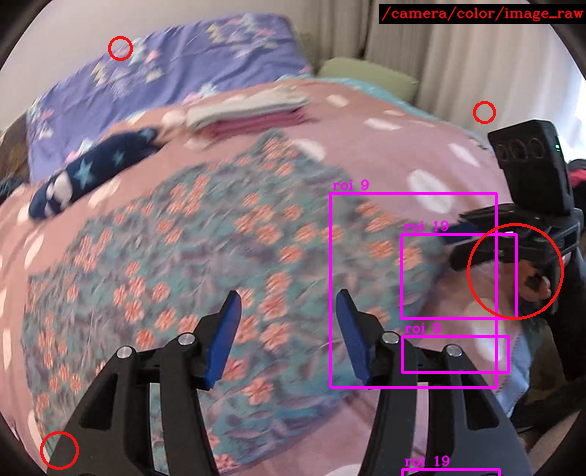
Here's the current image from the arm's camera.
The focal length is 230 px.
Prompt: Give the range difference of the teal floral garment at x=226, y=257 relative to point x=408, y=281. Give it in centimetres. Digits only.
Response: 3.2

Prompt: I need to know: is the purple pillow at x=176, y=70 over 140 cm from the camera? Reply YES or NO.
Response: NO.

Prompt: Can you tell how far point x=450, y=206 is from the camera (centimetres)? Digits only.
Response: 23.9

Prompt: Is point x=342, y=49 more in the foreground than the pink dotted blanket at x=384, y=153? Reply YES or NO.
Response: NO.

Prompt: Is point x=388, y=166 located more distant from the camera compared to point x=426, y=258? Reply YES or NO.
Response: YES.

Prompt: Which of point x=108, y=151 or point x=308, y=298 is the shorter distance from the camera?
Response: point x=308, y=298

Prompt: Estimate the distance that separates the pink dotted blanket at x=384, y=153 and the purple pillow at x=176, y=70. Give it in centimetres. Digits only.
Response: 97.5

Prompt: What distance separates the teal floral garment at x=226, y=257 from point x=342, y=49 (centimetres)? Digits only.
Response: 144.8

